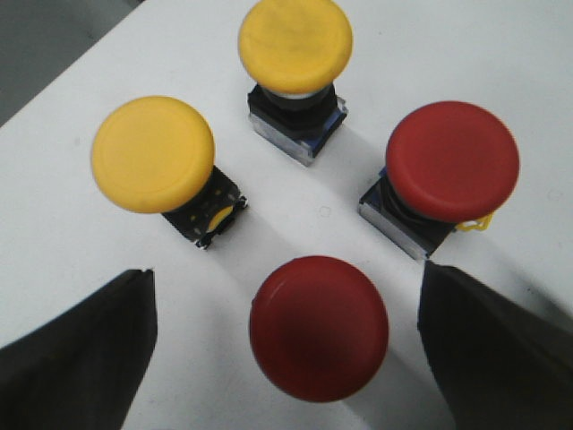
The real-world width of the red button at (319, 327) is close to 1.5 inches.
